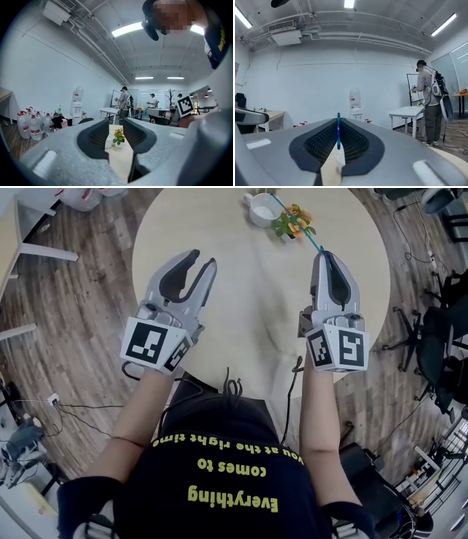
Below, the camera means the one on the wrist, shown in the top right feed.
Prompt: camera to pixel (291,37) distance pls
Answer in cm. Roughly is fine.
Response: 140 centimeters.

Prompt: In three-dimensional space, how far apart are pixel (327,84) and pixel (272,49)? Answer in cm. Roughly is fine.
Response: 262 centimeters.

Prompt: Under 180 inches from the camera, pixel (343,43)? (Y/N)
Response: Y.

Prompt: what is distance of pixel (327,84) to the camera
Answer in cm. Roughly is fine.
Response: 198 centimeters.

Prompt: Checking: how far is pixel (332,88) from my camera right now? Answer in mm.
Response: 2002 millimeters.

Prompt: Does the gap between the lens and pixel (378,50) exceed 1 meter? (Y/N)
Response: Y.

